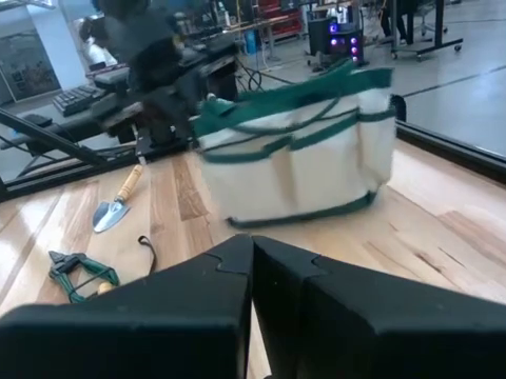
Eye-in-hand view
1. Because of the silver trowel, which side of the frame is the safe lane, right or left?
right
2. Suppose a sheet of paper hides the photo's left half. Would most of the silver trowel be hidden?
yes
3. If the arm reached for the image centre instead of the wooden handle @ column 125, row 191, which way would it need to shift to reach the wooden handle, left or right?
left
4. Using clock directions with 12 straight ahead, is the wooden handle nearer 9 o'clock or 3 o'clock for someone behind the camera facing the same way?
9 o'clock
